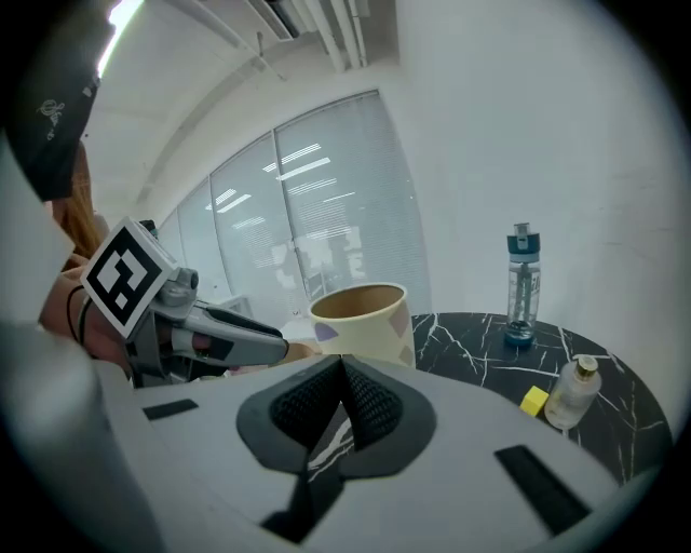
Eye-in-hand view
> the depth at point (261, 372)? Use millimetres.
about 73 mm
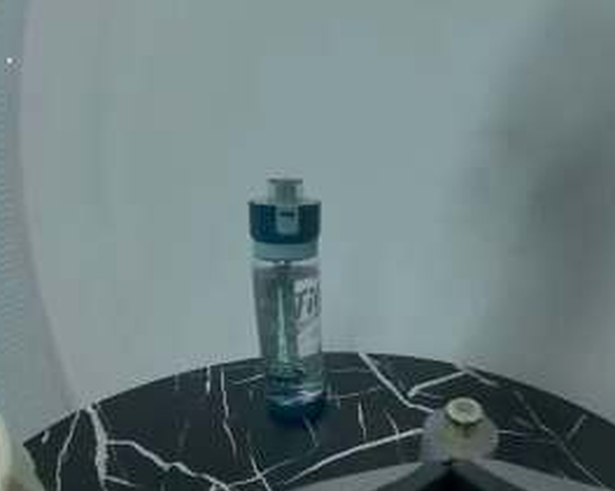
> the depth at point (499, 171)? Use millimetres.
about 471 mm
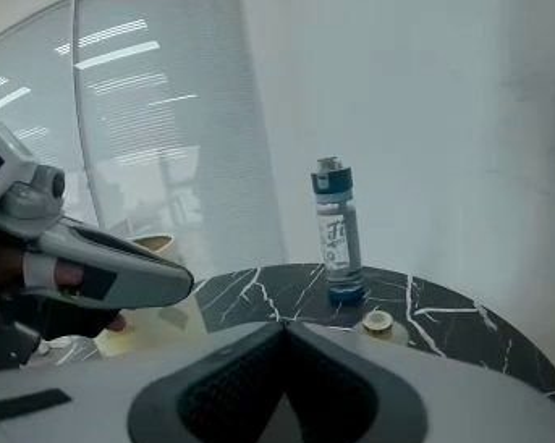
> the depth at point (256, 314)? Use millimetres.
about 455 mm
